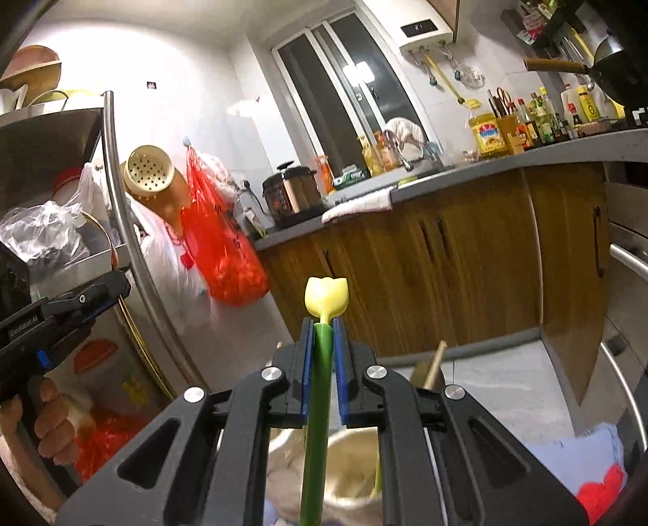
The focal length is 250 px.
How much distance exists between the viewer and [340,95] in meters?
1.413

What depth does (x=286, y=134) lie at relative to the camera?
1367mm

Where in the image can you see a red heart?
(600, 492)

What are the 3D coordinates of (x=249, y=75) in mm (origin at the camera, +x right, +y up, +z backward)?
(-495, 1320, -1309)

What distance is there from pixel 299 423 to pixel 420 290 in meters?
0.942

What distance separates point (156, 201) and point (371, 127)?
132.8cm

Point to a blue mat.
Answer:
(567, 457)

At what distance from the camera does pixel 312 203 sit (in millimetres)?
1189

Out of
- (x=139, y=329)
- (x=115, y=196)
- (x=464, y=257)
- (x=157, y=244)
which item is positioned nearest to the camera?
(x=115, y=196)

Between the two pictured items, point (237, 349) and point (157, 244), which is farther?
point (237, 349)

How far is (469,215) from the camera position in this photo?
0.753m

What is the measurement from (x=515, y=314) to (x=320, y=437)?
1058 mm

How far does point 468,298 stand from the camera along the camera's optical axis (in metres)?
0.845

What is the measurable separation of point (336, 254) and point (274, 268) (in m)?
0.324

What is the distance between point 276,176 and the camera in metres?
1.145

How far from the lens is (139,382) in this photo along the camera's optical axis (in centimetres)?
50.5

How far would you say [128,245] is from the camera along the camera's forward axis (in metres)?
0.369

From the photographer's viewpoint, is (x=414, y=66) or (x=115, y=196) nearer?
(x=115, y=196)

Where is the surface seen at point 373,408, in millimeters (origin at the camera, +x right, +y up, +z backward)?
(16, -43, -66)
